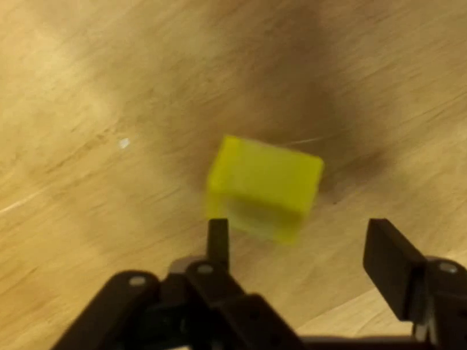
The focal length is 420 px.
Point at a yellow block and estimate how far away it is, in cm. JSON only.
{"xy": [265, 178], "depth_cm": 16.6}
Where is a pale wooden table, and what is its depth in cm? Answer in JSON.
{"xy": [3, 321], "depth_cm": 24.0}
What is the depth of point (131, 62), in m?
0.18
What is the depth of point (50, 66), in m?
0.18
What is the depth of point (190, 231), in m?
0.22
